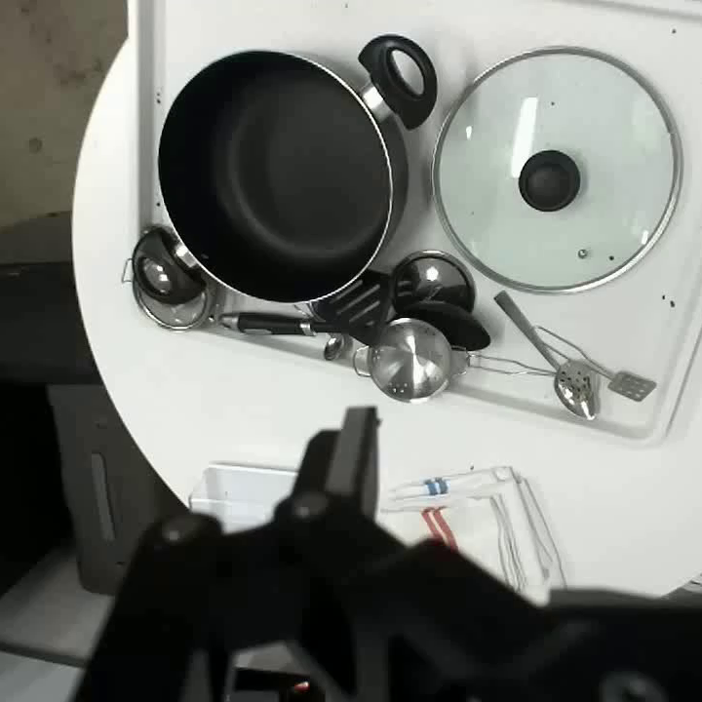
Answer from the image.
Estimate the true distance between the pot at pixel 278,175 and the lid at pixel 597,172. Use centimetres. A rough figure will do.

Around 35 centimeters.

How broad is the lid at pixel 597,172, in centimetres? A rough figure will do.

Around 25 centimeters across.

What depth does the camera see the lid at pixel 597,172 at, in centimetres? A rough figure will do.

It's about 72 centimeters away.

